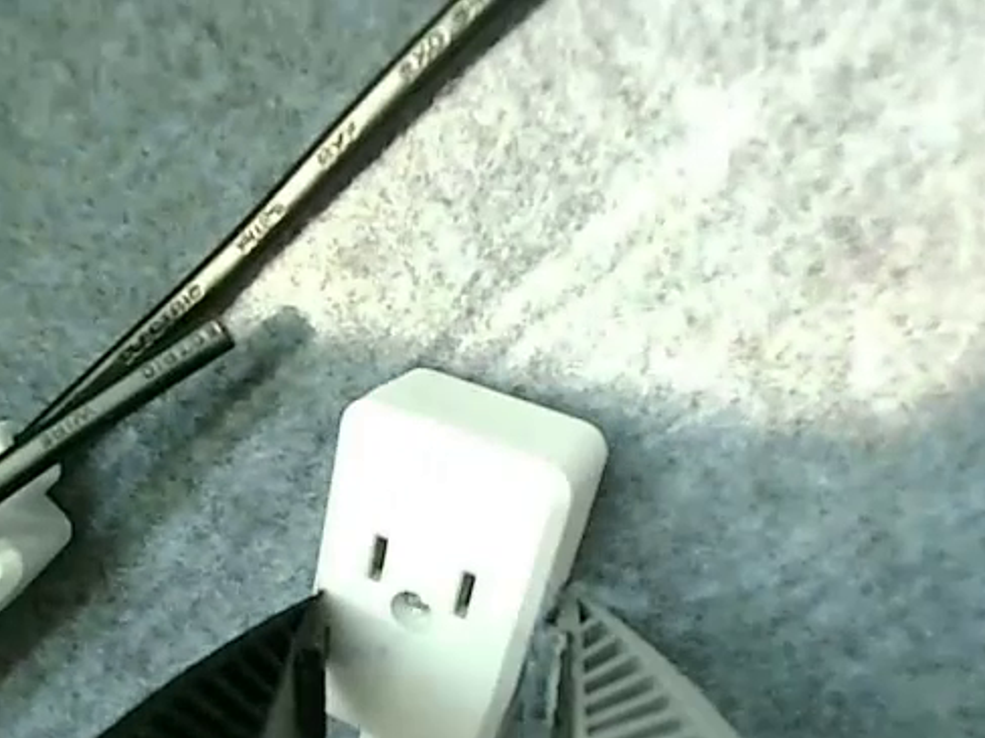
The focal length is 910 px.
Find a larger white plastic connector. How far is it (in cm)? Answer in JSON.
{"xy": [464, 482], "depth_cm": 11.5}
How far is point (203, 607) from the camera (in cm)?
15.1
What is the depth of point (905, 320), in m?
0.110
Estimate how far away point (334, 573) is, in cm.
12.8
